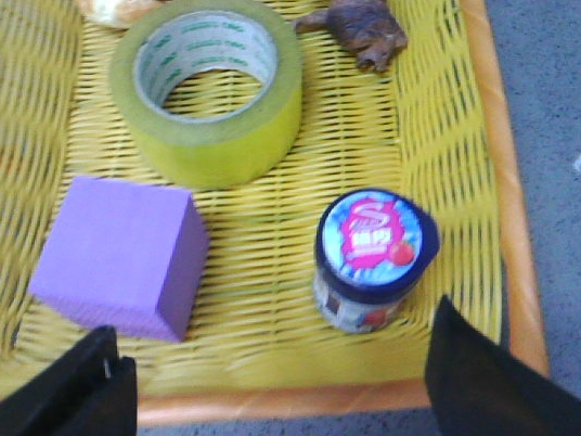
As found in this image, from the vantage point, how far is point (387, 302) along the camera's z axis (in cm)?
22.8

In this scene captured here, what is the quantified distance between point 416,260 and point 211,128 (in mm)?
131

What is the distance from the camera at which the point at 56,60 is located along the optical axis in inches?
13.78

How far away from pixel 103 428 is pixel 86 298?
0.467 feet

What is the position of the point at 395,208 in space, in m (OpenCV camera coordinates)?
(0.044, -0.004, 0.228)

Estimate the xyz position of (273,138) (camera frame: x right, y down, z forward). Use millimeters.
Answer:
(-10, -45, 301)

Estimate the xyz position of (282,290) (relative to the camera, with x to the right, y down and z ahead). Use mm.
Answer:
(-5, 40, 297)

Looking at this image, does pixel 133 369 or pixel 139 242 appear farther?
pixel 139 242

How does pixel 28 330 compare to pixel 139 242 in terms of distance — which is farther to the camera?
pixel 28 330

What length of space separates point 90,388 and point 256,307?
0.656 feet

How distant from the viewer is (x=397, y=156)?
1.097 feet

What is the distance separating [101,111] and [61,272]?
0.152m

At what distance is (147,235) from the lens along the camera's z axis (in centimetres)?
24.2

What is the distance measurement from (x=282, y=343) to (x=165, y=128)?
130 millimetres

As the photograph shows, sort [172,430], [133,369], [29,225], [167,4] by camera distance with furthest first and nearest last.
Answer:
[167,4] → [29,225] → [172,430] → [133,369]

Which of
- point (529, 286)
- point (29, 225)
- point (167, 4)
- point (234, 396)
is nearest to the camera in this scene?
point (234, 396)

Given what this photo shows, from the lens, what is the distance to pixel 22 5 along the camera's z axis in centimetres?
33.7

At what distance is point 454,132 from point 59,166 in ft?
0.774

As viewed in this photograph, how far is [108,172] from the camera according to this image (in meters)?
0.331

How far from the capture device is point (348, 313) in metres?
0.255

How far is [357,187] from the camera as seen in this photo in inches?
12.81

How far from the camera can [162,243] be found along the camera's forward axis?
24.0 cm

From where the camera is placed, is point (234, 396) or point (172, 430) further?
point (172, 430)
